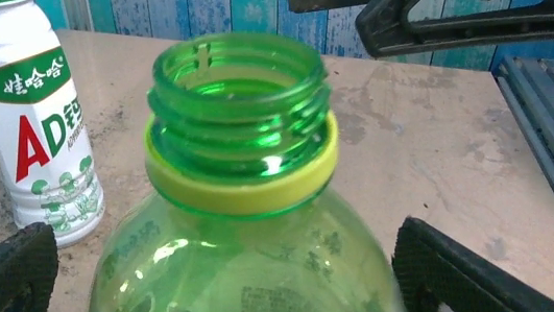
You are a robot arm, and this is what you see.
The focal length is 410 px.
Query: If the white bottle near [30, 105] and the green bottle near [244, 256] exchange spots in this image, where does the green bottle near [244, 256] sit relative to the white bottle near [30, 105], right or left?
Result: left
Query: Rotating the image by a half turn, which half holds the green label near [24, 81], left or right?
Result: right
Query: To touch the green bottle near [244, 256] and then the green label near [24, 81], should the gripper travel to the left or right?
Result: left
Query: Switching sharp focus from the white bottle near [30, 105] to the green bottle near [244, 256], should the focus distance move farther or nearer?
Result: nearer
